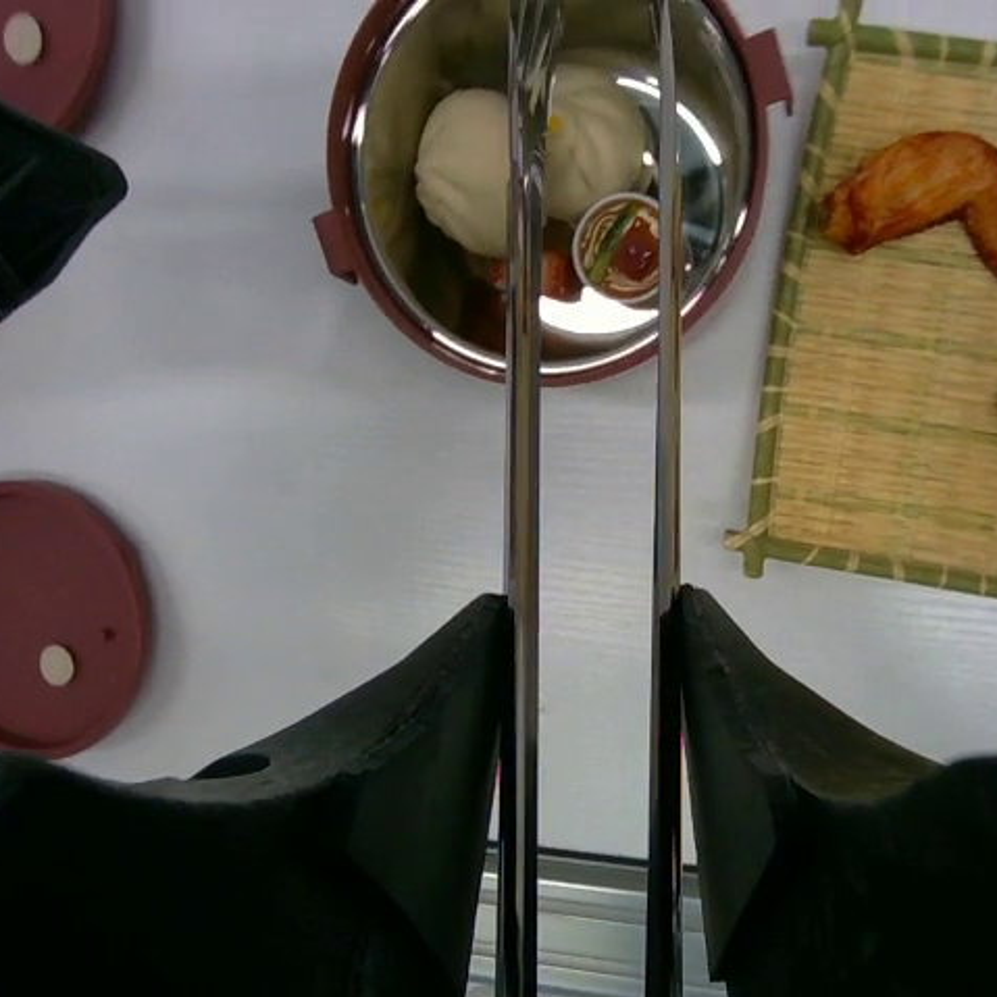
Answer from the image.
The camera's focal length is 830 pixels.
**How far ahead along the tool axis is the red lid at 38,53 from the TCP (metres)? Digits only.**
0.314

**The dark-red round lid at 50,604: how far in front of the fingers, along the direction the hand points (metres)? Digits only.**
0.152

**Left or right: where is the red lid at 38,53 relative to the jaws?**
left

